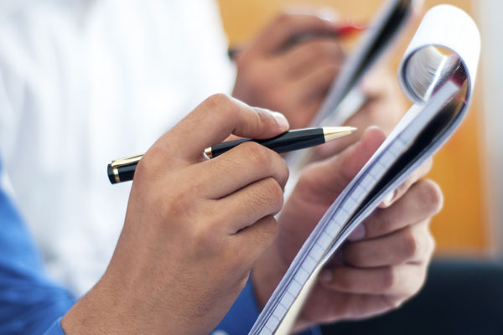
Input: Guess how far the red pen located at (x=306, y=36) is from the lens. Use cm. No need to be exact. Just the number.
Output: 63
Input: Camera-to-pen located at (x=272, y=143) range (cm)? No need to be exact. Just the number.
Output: 36
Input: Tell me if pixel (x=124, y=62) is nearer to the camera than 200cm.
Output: yes
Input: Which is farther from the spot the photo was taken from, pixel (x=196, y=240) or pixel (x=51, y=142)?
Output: pixel (x=51, y=142)
